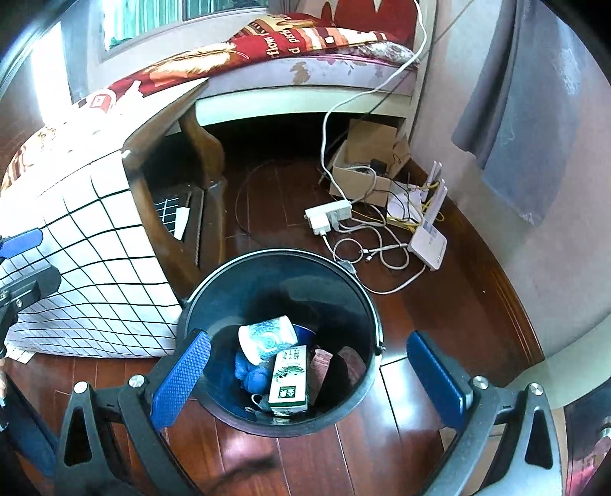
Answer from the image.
> Is the spot at x=251, y=111 farther from the camera than the spot at x=144, y=200?
Yes.
> How big is the depth gap between the spot at x=385, y=285 and the spot at x=300, y=400 (centimetres)? Just the number.
28.9
> what is distance of the spot at x=223, y=430 to the camera
[centimetres] Just the number.
35.9
> distance from camera to the spot at x=235, y=260 (centimetres)? Just the number.
30.5
> I want to know how far the spot at x=431, y=187 is from the camera. [centimetres] Just the number.
73.3
> I want to know how far the spot at x=431, y=187 is from the spot at x=144, y=200. [centimetres] Just the number.
84.7
